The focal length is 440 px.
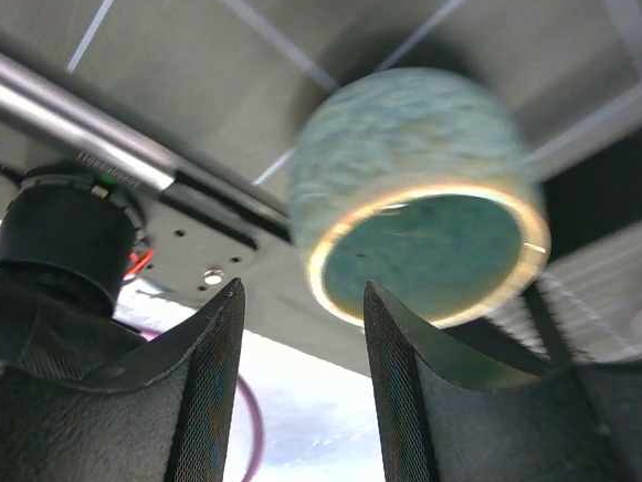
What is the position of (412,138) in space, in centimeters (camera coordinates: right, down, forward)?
(3.2, -3.6, 15.2)

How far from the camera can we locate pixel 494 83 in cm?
20.9

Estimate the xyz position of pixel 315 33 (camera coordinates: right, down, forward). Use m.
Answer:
(-0.002, -0.090, 0.186)

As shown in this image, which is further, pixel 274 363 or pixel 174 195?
pixel 274 363

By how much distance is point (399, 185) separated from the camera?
14.4 centimetres

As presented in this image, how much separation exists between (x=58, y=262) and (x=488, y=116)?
0.191m

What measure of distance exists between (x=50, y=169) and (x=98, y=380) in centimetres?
19.1

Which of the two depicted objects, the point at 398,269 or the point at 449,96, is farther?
the point at 398,269

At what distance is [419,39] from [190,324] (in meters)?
0.159

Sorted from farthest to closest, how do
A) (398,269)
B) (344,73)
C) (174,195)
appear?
(174,195) → (398,269) → (344,73)

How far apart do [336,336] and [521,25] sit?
26.6 cm

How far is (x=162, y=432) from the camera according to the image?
0.219 feet

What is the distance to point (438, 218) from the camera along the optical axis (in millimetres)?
228

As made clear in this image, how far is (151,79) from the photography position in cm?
19.7

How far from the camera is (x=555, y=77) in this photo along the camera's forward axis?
209 mm

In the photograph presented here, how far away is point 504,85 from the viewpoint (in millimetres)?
211

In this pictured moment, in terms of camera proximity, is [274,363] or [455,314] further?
[274,363]

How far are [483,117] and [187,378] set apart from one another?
142 millimetres

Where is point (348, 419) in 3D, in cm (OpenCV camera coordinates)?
(3.4, 21.8, 52.9)

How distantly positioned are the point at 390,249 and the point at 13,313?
16.5cm

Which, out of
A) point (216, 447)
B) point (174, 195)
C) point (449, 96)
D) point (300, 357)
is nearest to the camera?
point (216, 447)

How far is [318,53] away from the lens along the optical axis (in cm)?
19.3

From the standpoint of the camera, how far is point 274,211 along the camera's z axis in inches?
10.46
